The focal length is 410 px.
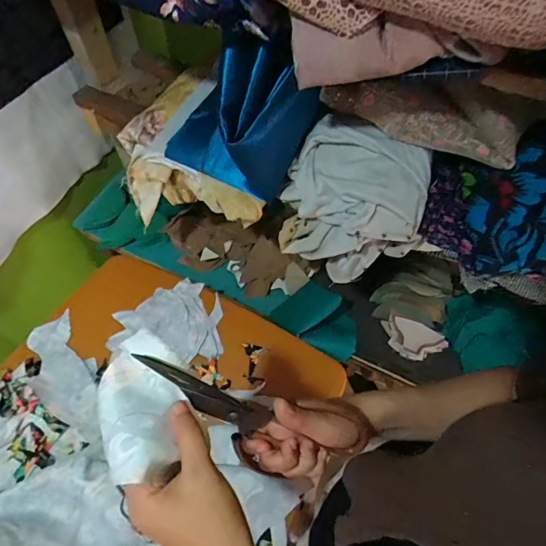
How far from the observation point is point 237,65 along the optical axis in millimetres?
489

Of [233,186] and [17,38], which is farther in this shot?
[17,38]

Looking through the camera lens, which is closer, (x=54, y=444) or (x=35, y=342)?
(x=54, y=444)

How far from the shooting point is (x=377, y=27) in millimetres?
374

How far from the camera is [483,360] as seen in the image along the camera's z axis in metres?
0.70

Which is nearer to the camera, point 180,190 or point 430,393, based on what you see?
point 430,393

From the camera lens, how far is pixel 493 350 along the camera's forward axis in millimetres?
703

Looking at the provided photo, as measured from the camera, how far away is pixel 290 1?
0.36 metres

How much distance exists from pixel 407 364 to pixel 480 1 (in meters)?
0.56

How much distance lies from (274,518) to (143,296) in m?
0.41

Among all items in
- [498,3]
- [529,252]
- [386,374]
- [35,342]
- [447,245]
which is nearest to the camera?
[498,3]

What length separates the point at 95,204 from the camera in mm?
890

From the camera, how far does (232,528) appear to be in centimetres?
26.7

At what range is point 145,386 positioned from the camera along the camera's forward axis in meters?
0.30

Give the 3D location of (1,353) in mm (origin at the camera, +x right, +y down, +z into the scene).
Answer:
(-607, 180, 911)

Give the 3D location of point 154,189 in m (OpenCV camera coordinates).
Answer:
(-0.188, -0.133, 0.648)

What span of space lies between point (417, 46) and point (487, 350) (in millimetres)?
531

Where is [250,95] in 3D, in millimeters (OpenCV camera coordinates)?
(-27, -213, 488)

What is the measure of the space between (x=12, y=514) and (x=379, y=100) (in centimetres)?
68.6

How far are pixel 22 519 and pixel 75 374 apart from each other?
7.38 inches

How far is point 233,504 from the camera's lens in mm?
275

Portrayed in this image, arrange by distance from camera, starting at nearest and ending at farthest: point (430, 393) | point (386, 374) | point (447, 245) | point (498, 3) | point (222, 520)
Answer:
point (222, 520), point (498, 3), point (430, 393), point (447, 245), point (386, 374)

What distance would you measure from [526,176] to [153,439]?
0.50 meters
